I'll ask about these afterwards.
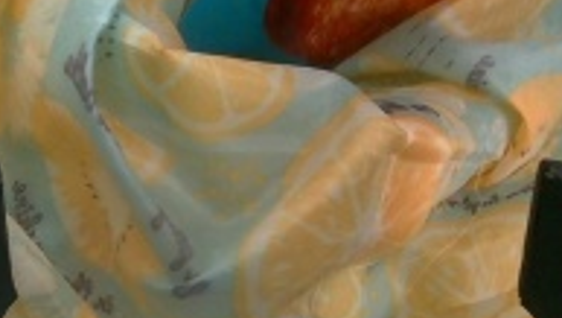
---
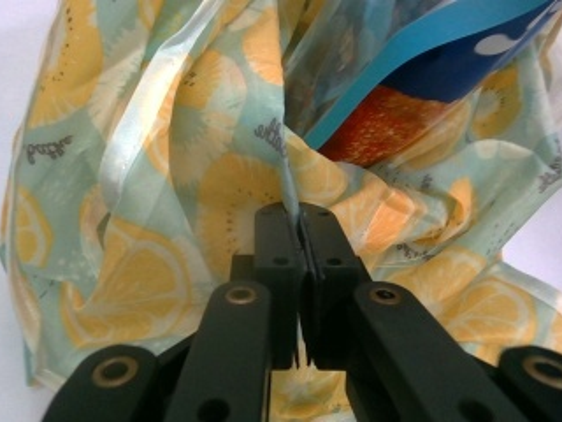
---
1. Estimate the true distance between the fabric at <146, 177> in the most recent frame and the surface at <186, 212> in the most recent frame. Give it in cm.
Best guess: 2.1 centimeters.
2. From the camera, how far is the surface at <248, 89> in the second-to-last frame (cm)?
The depth is 10.6 centimeters.
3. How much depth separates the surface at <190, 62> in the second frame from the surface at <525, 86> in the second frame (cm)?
Around 6.9 centimeters deeper.
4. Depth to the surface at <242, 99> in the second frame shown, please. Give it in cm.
Its depth is about 9.5 centimeters.
